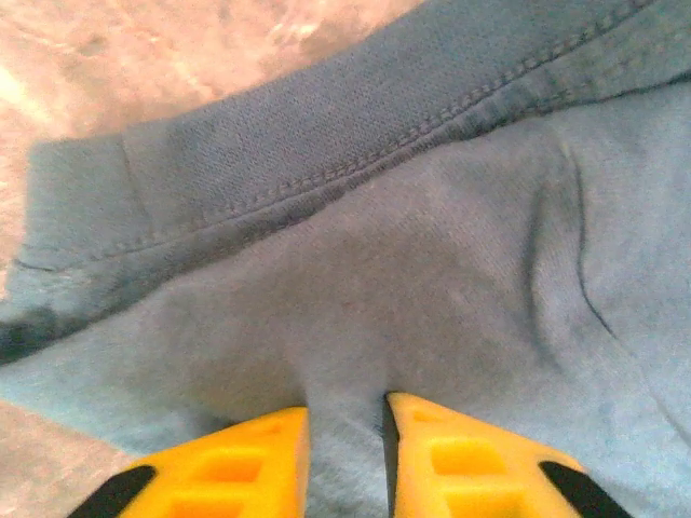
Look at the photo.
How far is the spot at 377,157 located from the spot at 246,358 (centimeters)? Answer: 5.0 cm
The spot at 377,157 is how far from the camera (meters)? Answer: 0.083 m
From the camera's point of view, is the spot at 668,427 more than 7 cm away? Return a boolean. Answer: True
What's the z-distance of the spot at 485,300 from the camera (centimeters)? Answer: 9.1 cm
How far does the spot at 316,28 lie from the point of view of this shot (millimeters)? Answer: 71 mm
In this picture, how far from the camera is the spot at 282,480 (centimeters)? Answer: 6.6 cm
